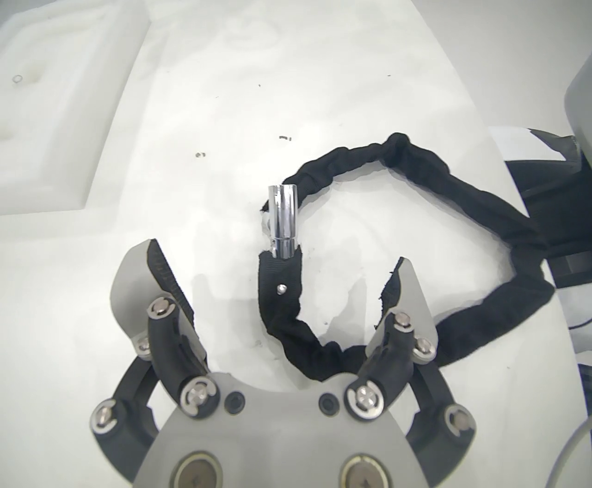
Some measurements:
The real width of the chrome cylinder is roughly 0.7 inches.
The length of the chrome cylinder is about 1.8 inches.
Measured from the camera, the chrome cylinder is 5.2 inches away.
